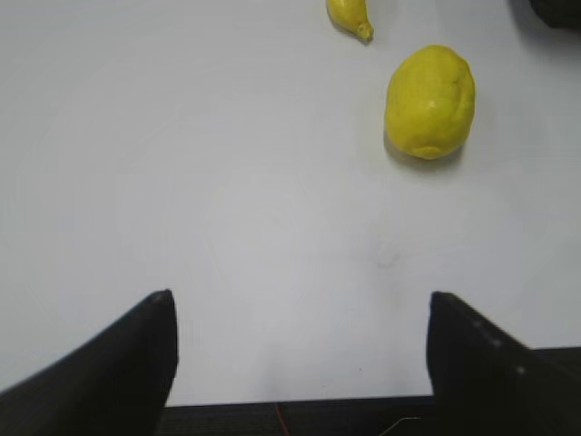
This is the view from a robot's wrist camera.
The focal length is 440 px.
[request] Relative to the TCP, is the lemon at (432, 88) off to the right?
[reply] Yes
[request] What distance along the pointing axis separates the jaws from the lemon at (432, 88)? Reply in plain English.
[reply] The approach-axis offset between the TCP and the lemon at (432, 88) is 218 mm.
